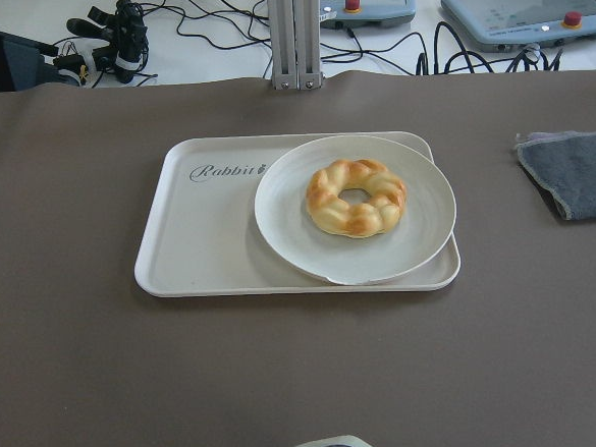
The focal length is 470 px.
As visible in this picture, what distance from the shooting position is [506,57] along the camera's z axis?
867 mm

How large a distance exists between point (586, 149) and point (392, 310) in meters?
0.314

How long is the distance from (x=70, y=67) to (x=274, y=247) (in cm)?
64.3

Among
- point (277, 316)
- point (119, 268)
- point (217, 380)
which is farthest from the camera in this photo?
point (119, 268)

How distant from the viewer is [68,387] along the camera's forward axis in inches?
15.30

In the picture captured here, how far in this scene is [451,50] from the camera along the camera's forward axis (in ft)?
2.931

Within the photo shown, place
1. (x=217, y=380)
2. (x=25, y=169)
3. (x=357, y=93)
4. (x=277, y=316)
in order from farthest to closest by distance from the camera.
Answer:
(x=357, y=93) > (x=25, y=169) > (x=277, y=316) > (x=217, y=380)

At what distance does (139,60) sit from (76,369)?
0.620m

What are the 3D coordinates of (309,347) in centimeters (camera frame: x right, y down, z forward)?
(1.0, 10.6, 40.0)

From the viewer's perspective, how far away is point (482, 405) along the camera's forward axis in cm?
36.2

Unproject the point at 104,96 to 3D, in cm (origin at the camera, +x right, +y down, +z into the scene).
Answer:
(-26.9, -17.7, 66.7)

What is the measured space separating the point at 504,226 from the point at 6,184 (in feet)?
1.821

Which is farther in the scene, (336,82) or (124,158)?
(336,82)

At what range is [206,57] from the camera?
929 millimetres

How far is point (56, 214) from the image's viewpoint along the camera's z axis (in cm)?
52.0

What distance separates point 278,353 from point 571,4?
0.948 meters

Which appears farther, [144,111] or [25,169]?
[144,111]

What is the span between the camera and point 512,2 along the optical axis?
3.129ft

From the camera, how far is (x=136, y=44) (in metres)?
0.825

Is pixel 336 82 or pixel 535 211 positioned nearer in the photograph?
pixel 535 211

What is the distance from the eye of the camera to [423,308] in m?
0.419

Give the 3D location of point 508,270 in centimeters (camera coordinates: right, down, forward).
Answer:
(19.8, 4.4, 44.2)

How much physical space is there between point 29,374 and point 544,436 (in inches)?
16.25
